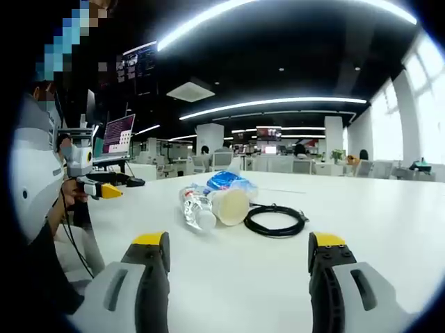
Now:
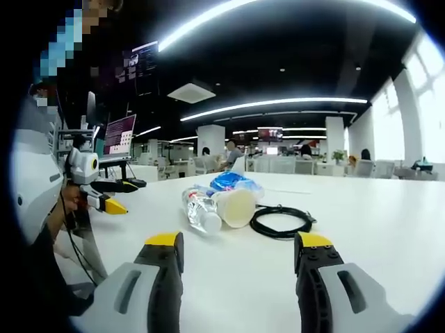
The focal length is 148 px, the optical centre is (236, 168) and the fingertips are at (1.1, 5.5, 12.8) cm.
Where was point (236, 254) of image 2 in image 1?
[229, 250]
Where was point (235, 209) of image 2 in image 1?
[229, 208]
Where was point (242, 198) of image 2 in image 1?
[236, 197]
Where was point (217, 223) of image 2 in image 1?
[211, 221]
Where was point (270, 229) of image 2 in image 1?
[263, 227]
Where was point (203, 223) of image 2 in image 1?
[198, 221]
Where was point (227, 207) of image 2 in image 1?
[222, 206]
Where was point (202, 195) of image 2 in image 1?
[198, 194]
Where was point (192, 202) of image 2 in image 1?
[188, 200]
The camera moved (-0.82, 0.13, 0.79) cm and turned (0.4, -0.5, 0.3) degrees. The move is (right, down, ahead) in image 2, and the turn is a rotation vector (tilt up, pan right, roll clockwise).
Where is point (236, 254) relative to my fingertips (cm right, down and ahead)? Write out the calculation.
Match in image 1: (229, 250)
Lens distortion: too large to triangulate
Depth by eye ≈ 18.5 cm
Right of the camera ≈ 0.1 cm
Down from the camera ≈ 12.2 cm
Offset = (right, down, depth) - fingertips = (0.1, 12.2, 18.5) - (1.1, 5.5, 12.8) = (-1.0, 6.7, 5.7) cm
Would closing now pinch that exact spot? no
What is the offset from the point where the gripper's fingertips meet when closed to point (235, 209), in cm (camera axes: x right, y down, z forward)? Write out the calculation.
Match in image 1: (229, 208)
Lens distortion: small
Corrected for the turn = (229, 208) rotated by (-0.4, 0.5, -0.3) degrees = (230, 209)
Disparity in x = 230 - 235 = -5 px, too small to triangulate
Depth by eye ≈ 27.1 cm
Right of the camera ≈ -0.2 cm
Down from the camera ≈ 7.7 cm
Offset = (right, down, depth) - fingertips = (-0.2, 7.7, 27.1) - (1.1, 5.5, 12.8) = (-1.3, 2.2, 14.3) cm
Would closing now pinch that exact spot? no
